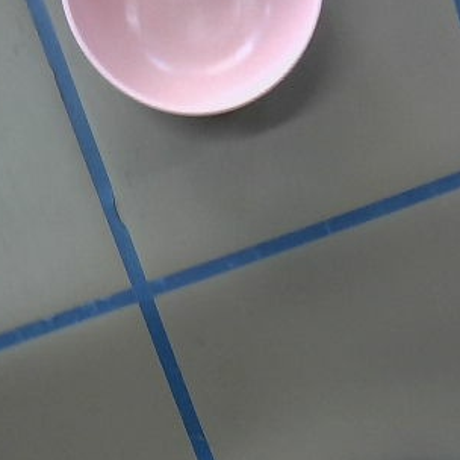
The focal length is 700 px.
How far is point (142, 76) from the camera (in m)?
0.38
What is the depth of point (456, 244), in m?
0.44
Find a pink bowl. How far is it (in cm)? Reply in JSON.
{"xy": [192, 21], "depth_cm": 40.5}
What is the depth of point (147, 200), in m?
0.43
